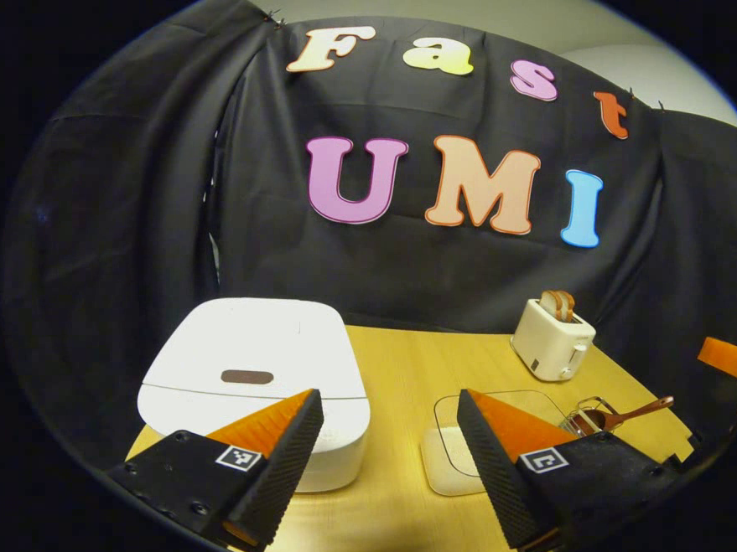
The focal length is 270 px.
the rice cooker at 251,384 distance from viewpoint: 21.7 cm
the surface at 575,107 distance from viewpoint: 48.9 cm
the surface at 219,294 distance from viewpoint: 77.3 cm
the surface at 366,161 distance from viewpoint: 68.1 cm
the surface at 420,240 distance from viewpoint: 73.3 cm
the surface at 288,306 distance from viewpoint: 39.9 cm
